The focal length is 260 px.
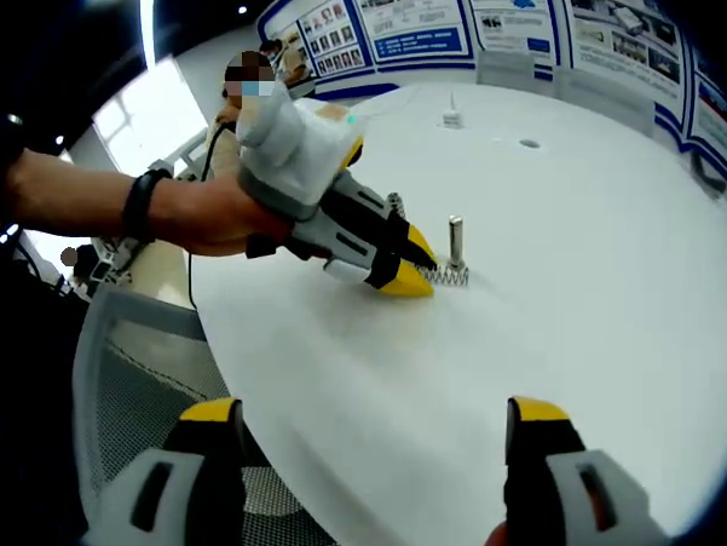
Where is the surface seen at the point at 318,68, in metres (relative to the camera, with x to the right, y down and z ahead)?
(-0.665, -2.869, 2.670)

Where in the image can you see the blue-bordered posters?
[419,12]

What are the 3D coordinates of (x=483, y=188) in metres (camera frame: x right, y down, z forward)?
(0.159, -0.115, 0.300)

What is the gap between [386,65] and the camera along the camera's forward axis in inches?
81.12

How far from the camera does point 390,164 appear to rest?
403 millimetres

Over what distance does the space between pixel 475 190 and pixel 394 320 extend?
21.0cm

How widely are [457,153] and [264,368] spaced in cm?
42.1

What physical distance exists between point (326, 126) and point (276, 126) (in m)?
0.029

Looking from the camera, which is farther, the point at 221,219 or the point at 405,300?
the point at 405,300

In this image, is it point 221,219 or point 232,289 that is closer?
point 221,219

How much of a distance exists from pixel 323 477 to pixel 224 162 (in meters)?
0.951

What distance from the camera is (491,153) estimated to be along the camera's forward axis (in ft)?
1.168

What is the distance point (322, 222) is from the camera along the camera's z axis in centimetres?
17.5

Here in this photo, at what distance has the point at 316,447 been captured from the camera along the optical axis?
161 mm

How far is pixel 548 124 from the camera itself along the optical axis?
1.342 ft

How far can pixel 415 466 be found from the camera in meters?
0.135

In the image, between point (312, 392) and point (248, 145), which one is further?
point (312, 392)

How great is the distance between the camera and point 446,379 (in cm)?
17.0
